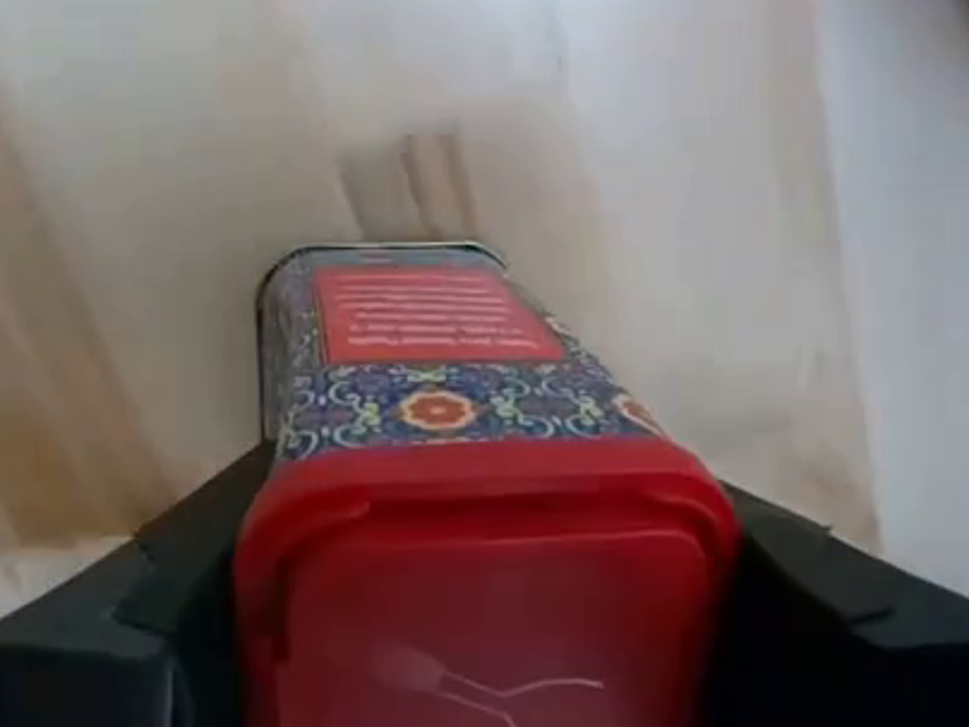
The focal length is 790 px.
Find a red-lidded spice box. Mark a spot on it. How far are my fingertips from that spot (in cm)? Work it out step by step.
Where the fingertips would meet: at (455, 474), depth ≈ 10.9 cm
Red-lidded spice box: at (442, 418), depth ≈ 7.7 cm
Forward = object depth - fingertip depth = 7.7 - 10.9 = -3.2 cm
Right of the fingertips ≈ -0.4 cm
Down from the fingertips ≈ -1.1 cm
Total distance = √(forward² + right² + down²) = √((-3.2)² + (-0.4)² + (-1.1)²) = 3.4 cm
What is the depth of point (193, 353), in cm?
14.4
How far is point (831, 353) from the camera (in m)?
0.146
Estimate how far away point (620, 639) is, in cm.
7.0
